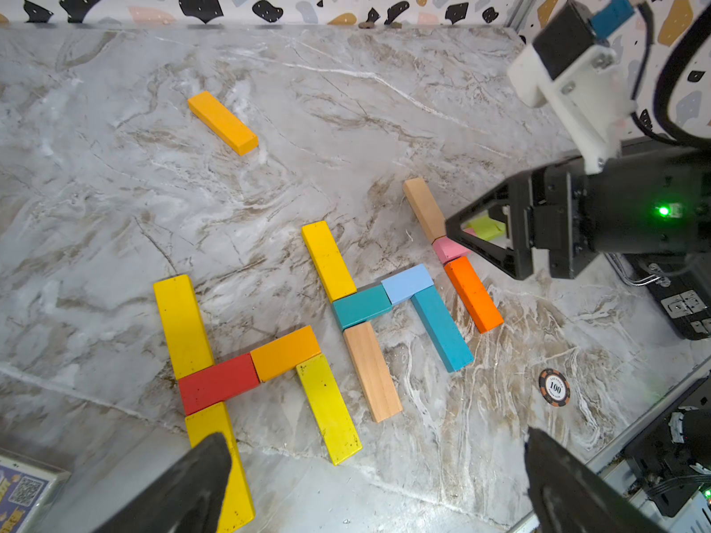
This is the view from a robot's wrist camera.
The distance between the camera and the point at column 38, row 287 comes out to 291 millimeters.
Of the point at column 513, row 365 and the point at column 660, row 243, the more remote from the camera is the point at column 513, row 365.
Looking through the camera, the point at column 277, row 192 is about 379 millimeters away.
